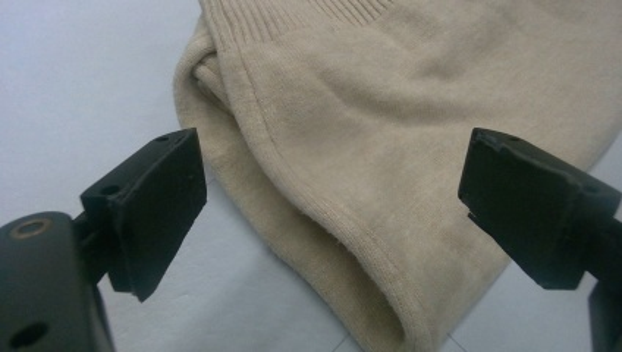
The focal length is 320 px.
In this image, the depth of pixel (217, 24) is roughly 151 mm.
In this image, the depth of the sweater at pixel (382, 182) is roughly 131 mm.
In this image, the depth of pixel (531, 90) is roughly 177 mm.
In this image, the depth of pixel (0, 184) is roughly 160 mm.
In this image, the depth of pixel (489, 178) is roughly 83 mm.
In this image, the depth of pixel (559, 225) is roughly 65 mm.
